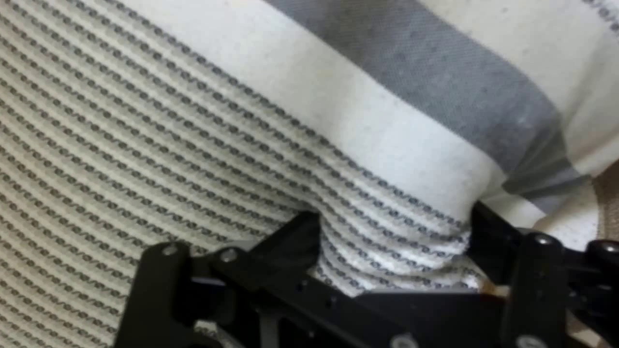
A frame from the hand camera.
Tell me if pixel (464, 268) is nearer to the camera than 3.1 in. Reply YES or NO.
NO.
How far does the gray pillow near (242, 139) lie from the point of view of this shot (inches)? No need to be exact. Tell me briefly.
Roughly 5 in from the viewpoint.
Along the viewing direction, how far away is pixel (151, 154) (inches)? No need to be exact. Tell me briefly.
5 in or so.
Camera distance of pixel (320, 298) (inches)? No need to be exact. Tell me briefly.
It's about 3 in away.
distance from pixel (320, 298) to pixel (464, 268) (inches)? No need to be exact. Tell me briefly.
Somewhere around 3 in.
